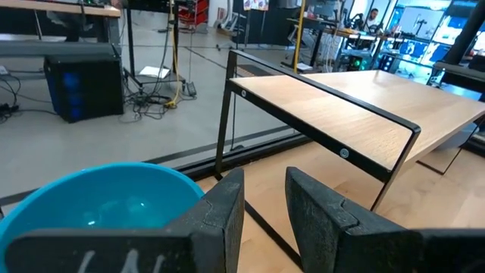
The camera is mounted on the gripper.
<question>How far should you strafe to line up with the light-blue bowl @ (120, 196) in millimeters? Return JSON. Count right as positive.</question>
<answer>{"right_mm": -140}</answer>
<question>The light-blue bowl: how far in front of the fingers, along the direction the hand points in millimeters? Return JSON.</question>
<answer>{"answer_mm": 121}</answer>
